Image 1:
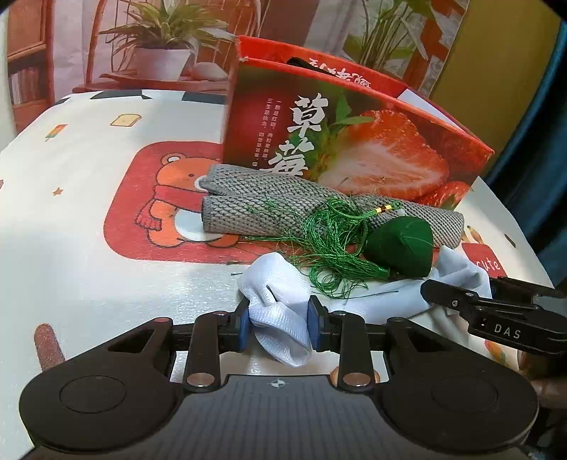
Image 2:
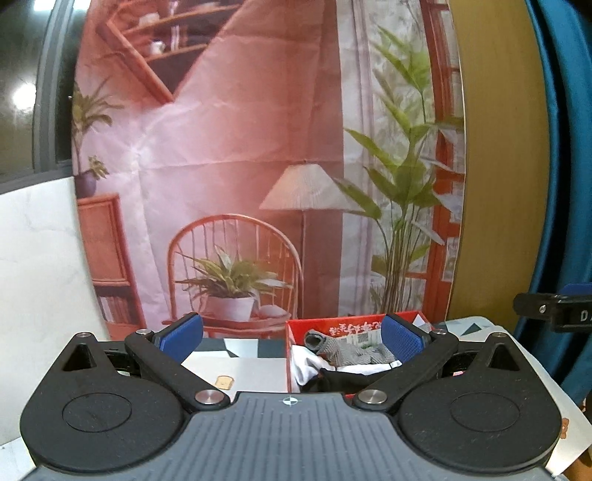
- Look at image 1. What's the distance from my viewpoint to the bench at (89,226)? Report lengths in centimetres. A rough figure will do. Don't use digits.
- Eighteen centimetres.
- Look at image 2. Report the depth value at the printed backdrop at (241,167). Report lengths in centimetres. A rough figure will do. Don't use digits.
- Seventy-one centimetres.
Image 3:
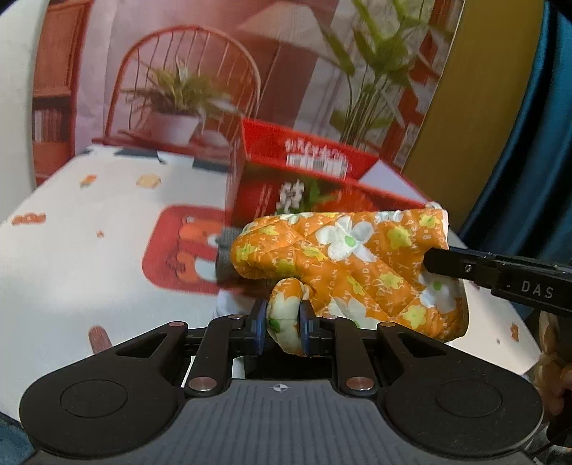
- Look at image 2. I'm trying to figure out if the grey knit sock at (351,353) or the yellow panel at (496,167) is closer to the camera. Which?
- The grey knit sock.
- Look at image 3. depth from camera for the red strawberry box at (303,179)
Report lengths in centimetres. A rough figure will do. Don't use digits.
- Thirty centimetres.
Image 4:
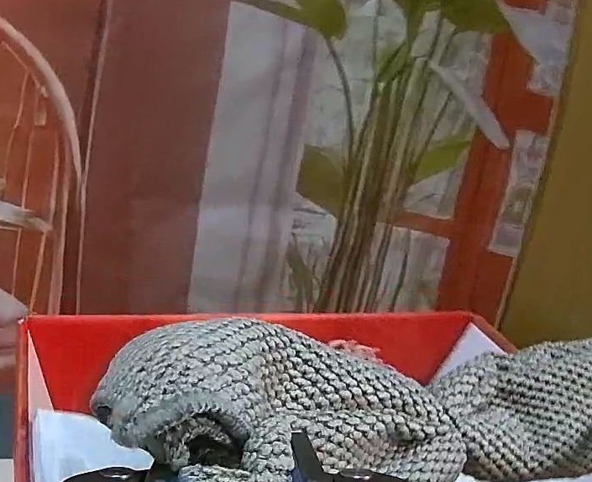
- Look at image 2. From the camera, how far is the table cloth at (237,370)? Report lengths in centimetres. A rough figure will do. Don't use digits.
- Sixty-one centimetres.
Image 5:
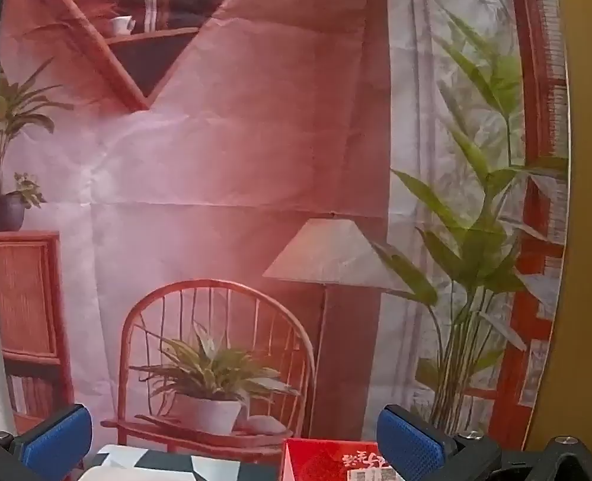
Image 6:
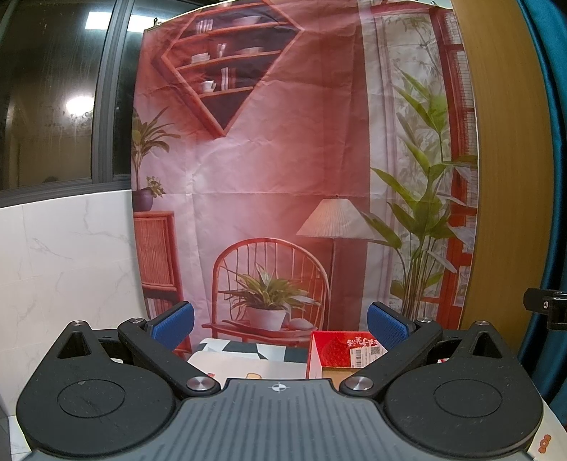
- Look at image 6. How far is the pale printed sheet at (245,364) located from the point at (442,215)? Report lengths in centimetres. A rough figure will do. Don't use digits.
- Seventy-six centimetres.
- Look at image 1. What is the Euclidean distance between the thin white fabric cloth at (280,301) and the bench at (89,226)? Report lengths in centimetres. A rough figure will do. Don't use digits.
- Seventeen centimetres.
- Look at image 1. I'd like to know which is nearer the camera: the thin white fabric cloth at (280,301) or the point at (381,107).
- The thin white fabric cloth at (280,301).
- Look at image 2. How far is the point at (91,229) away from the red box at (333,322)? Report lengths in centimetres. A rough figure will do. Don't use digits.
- Eighty centimetres.
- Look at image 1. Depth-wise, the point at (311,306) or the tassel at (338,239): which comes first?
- The point at (311,306).
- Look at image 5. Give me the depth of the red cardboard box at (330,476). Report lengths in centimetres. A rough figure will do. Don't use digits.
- Sixty-two centimetres.
